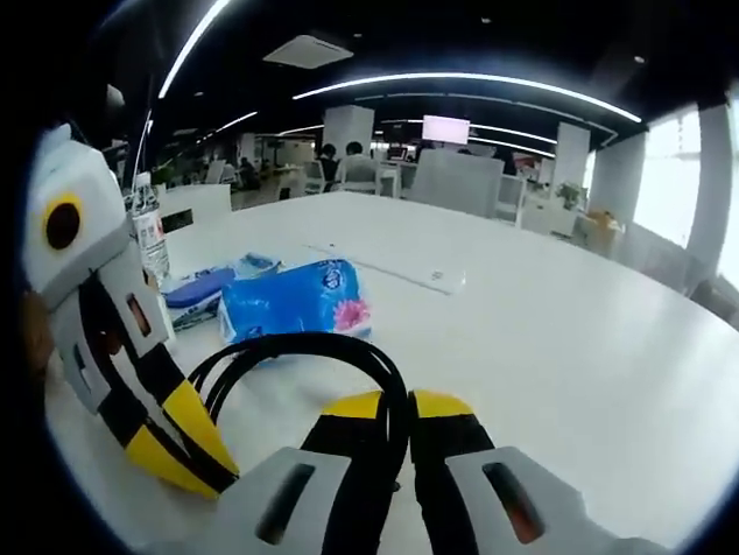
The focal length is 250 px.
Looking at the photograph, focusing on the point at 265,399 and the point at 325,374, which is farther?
the point at 325,374

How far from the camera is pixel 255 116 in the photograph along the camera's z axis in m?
4.18

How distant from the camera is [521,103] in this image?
317.0 centimetres

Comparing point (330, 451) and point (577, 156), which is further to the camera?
point (577, 156)

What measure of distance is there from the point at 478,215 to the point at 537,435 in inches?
44.72

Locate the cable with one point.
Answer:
(302,344)

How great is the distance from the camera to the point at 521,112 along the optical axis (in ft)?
11.30

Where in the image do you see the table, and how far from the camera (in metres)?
(557,337), 0.230 metres

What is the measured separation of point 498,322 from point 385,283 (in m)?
0.16

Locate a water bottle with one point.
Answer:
[147,237]

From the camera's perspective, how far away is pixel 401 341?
235mm

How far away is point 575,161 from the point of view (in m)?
3.38

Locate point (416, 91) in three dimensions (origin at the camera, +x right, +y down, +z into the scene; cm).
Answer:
(83.2, -372.6, 386.0)

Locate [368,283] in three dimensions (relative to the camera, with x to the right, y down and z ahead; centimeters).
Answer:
(-0.1, 0.9, 33.5)

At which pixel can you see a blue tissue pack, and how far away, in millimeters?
[295, 302], 210 millimeters

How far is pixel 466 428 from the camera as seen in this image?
72 millimetres

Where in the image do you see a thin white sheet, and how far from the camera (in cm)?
(394, 268), 37.7 cm

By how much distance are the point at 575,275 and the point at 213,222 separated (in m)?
0.96

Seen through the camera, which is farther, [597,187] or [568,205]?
[597,187]

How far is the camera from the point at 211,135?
3.93 m

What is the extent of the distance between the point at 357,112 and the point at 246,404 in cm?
568.0

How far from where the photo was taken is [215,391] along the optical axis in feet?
0.40
